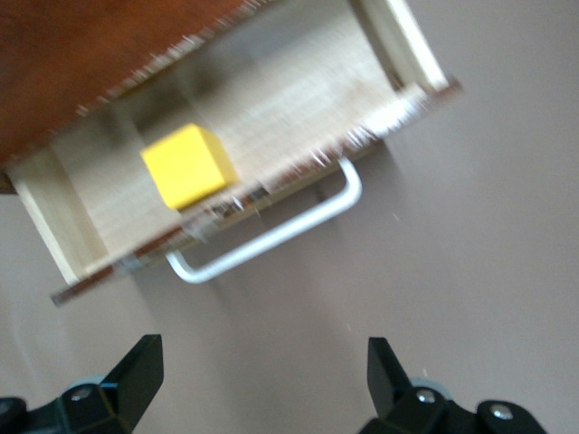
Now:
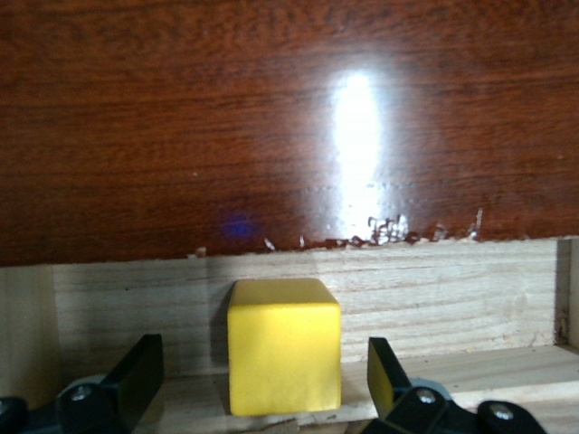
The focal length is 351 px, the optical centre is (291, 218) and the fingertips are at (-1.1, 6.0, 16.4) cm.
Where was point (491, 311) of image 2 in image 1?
[341, 104]
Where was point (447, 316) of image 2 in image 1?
[310, 120]
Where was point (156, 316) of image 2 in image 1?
[140, 202]
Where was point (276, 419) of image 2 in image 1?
[195, 209]
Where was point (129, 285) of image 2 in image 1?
[117, 187]
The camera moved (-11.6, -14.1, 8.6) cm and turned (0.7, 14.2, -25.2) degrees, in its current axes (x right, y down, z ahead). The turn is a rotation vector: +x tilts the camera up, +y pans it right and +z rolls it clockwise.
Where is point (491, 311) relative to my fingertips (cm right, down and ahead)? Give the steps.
Match in image 1: (341, 104)
Lens distortion: small
With the camera's turn undone = (341, 104) rotated by (-0.7, -14.2, 25.2) degrees = (298, 124)
Shift in x = 298 - 491 = -193 px
Pixels from centre = 298 - 291 = 7 px
Depth = (focal length * move right - pixels from centre * move ahead) / shift = (351 * (-11.6) - 7 * 8.6) / (-193) = (-4071.6 - 60.2) / (-193) = -4131.8 / (-193) = 21.4 cm
Right of the camera = (x - centre x) * depth / focal length = (491 - 291) * 21.4 / 351 = 12.2 cm
Down from the camera = (y - centre y) * depth / focal length = (311 - 218) * 21.4 / 351 = 5.7 cm
Offset = (right, down, depth) - fingertips = (12.2, 5.7, 21.4) - (-1.1, 6.0, 16.4) = (13.3, -0.3, 5.0) cm
Between the fingers? no
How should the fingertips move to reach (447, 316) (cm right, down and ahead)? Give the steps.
Match in image 1: (310, 120)
Lens distortion: small
With the camera's turn undone = (310, 120) rotated by (-0.7, -14.2, 25.2) degrees = (265, 123)
Shift in y = 123 - 316 = -193 px
Pixels from centre = 123 - 218 = -95 px
Depth = (focal length * move down - pixels from centre * move ahead) / shift = (351 * (-14.1) - (-95) * 8.6) / (-193) = (-4949.1 - (-817)) / (-193) = -4132.1 / (-193) = 21.4 cm
Right of the camera ≈ 9.6 cm
Down from the camera ≈ 6.1 cm
Offset = (right, down, depth) - fingertips = (9.6, 6.1, 21.4) - (-1.1, 6.0, 16.4) = (10.7, 0.1, 5.0) cm
Between the fingers? no
